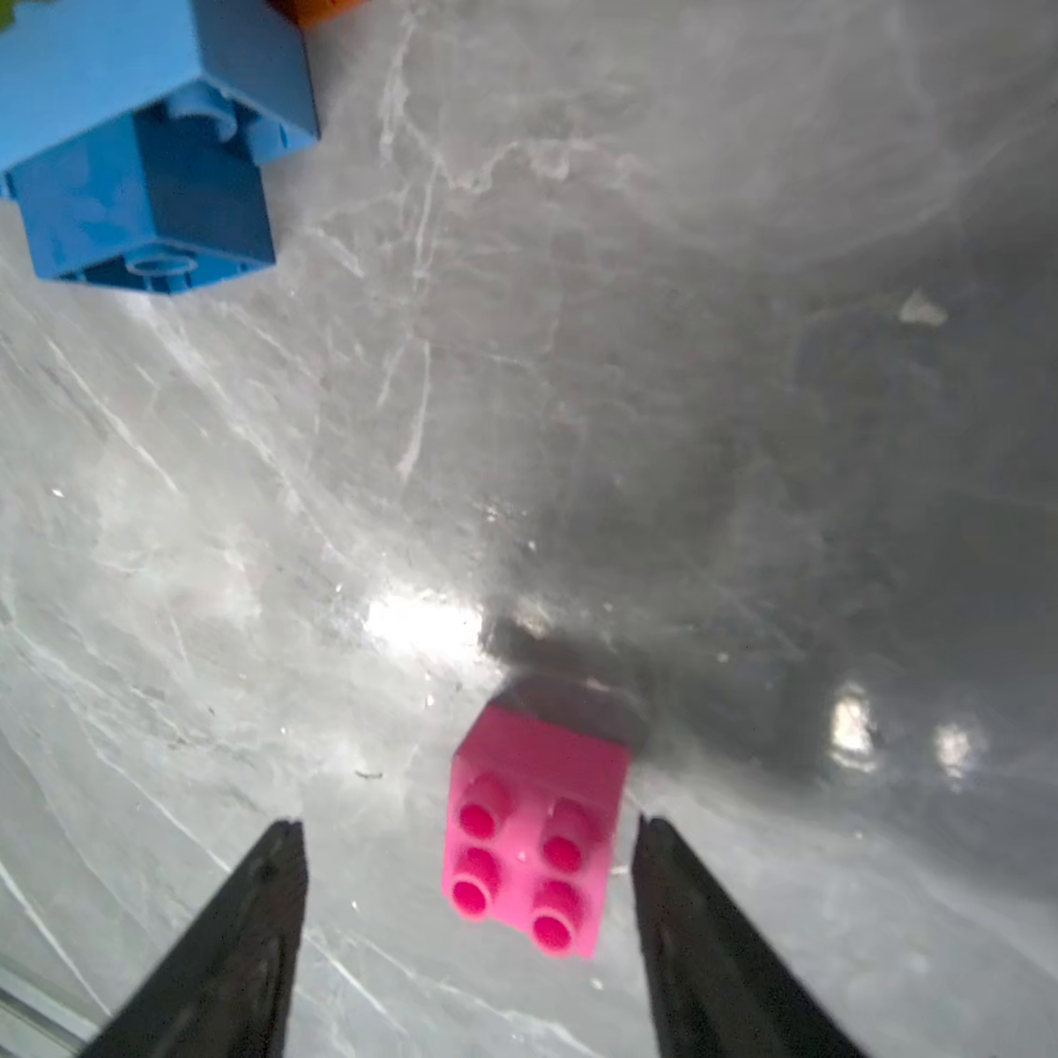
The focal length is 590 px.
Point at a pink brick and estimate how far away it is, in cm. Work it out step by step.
Location: (533, 777)
Endpoints: (449, 816), (612, 847)
Size in pixels = sqrt((612 - 449)**2 + (847 - 816)**2) = 166 px
Actual size ~ 2.9 cm
Distance = focal length * actual size / size in pixels = 590 * 2.9 / 166 = 10.3 cm
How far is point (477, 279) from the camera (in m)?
0.112
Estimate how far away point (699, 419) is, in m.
0.102
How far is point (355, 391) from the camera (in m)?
0.126
